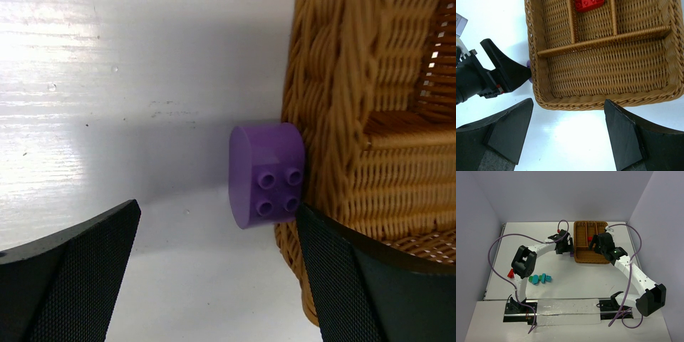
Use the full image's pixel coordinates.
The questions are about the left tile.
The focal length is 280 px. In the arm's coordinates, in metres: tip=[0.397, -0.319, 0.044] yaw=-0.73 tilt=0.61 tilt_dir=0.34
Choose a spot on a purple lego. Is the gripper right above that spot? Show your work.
Purple lego: at (267, 175)
Where the gripper would land: (202, 184)
Offset right in the picture ≈ 0.024 m
Offset up in the picture ≈ 0.020 m
Picture right, in the arm's axes = (cos(yaw), sin(yaw)) = (cos(-0.73), sin(-0.73)) = (0.745, -0.667)
Picture up, in the arm's axes = (-sin(yaw), cos(yaw)) = (0.667, 0.745)
Move = offset right × picture right + offset up × picture up = 0.024 × (0.745, -0.667) + 0.020 × (0.667, 0.745) = (0.031, -0.001) m
Goal = tip + move = (0.397, -0.319) + (0.031, -0.001) = (0.428, -0.320) m
Distance to move = √(0.031² + (-0.001)²) = 0.031 m
Lined up (within 0.02 m)? 0.031 ≥ 0.02, so no
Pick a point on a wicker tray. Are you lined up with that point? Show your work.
Wicker tray: at (342, 86)
Where the gripper would land: (202, 184)
Offset right in the picture ≈ 0.047 m
Offset up in the picture ≈ 0.063 m
Picture right, in the arm's axes = (cos(yaw), sin(yaw)) = (cos(-0.73), sin(-0.73)) = (0.745, -0.667)
Picture up, in the arm's axes = (-sin(yaw), cos(yaw)) = (0.667, 0.745)
Move = offset right × picture right + offset up × picture up = 0.047 × (0.745, -0.667) + 0.063 × (0.667, 0.745) = (0.077, 0.016) m
Goal = tip + move = (0.397, -0.319) + (0.077, 0.016) = (0.474, -0.303) m
Distance to move = √(0.077² + 0.016²) = 0.079 m
Lined up (within 0.02 m)? 0.079 ≥ 0.02, so no
